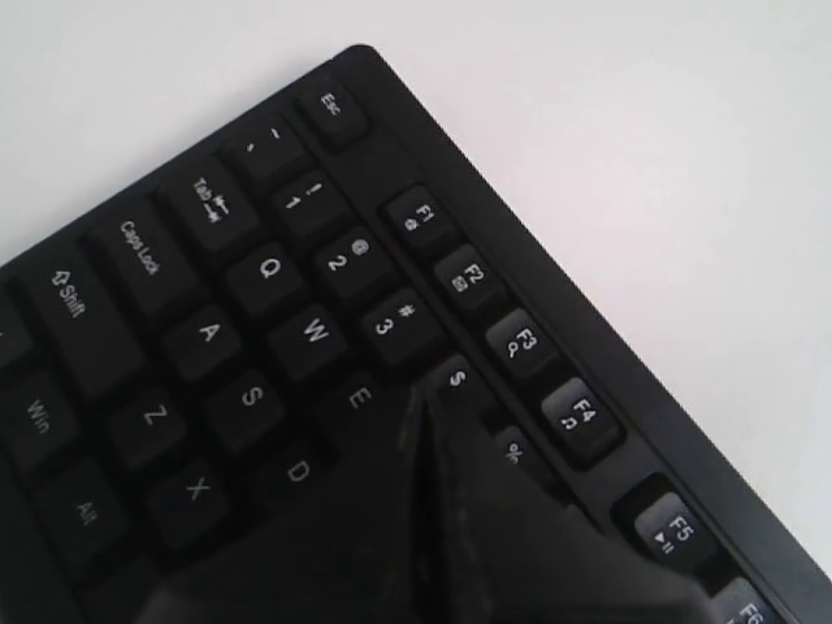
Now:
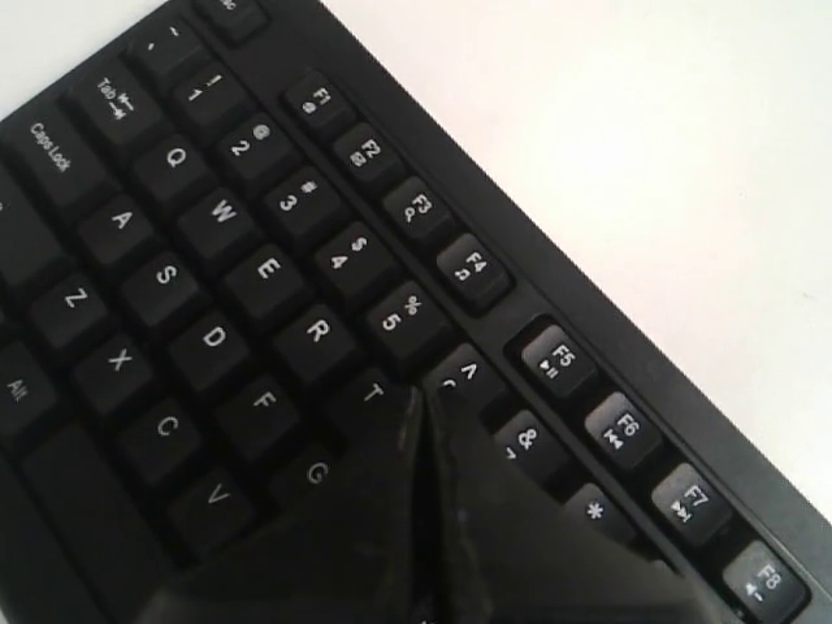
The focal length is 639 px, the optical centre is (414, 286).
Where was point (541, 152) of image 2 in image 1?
[644, 278]
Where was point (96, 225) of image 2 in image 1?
[183, 337]
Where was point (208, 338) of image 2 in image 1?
[293, 472]
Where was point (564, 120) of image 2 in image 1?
[669, 244]
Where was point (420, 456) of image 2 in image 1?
on the gripper
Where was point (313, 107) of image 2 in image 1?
[415, 224]
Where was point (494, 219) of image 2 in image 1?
[604, 360]
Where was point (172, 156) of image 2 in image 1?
[265, 267]
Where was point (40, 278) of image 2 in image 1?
[120, 390]
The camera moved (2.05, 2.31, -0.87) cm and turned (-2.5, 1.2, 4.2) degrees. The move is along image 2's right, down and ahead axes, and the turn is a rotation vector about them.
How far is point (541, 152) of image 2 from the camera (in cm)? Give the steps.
In image 1: (644, 278)
Lens distortion: small
Corrected for the turn = (644, 278) rotated by (2.5, -1.2, -4.2) degrees = (627, 234)
Disparity in x = 627 - 541 = 86 px
Pixels from centre = 627 - 414 = 213 px
Depth = (focal length * move right - pixels from centre * move ahead) / disparity = (639 * 2.05 - 213 * (-0.87)) / 86 = (1309.95 - (-185.31)) / 86 = 1495.26 / 86 = 17.4 cm
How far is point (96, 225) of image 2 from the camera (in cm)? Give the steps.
In image 1: (183, 337)
Lens distortion: small
Corrected for the turn = (183, 337) rotated by (2.5, -1.2, -4.2) degrees = (172, 327)
Disparity in y = 327 - 225 = 102 px
Pixels from centre = 327 - 286 = 41 px
Depth = (focal length * move down - pixels from centre * move ahead) / disparity = (639 * 2.31 - 41 * (-0.87)) / 102 = (1476.09 - (-35.67)) / 102 = 1511.76 / 102 = 14.8 cm
